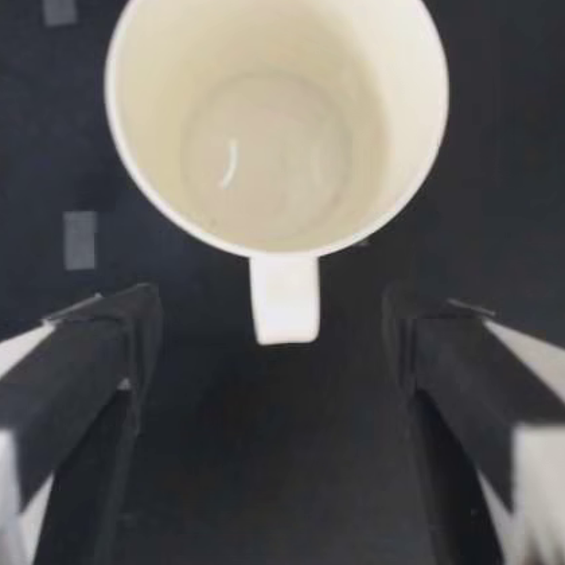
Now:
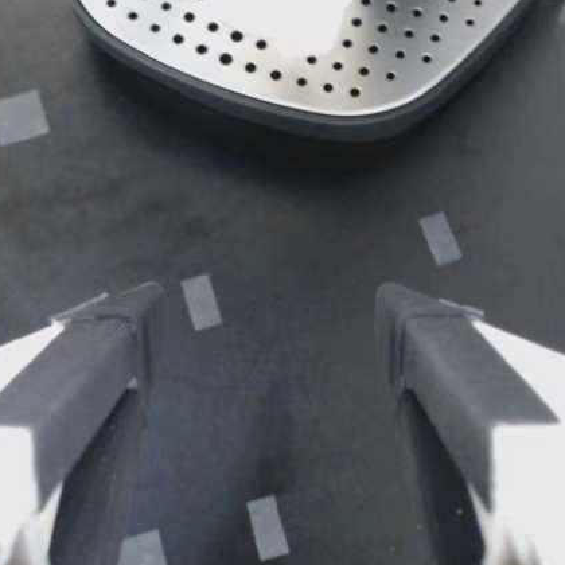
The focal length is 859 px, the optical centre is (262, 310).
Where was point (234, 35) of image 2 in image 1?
out of view
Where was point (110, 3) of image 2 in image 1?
out of view
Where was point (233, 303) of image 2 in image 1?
[88, 3]
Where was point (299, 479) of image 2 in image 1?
[120, 199]
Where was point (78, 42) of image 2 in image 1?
out of view
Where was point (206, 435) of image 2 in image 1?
[34, 136]
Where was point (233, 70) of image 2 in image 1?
out of view
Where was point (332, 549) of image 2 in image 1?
[139, 273]
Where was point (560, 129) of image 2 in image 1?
out of view
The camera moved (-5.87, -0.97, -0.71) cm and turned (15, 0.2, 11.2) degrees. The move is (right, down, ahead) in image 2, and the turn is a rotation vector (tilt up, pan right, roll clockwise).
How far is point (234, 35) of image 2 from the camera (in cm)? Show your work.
Same point in image 1: out of view, so can't triangulate
Depth: about 29.9 cm
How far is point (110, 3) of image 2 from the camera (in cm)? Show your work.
Same point in image 1: out of view, so can't triangulate
Depth: about 30.0 cm
